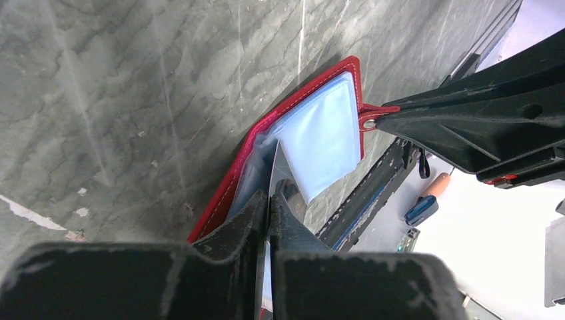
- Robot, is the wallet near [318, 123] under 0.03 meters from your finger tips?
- no
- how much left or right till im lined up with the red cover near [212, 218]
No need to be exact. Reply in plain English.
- To line the gripper up with the red cover near [212, 218], it needs to move 3 centimeters left.
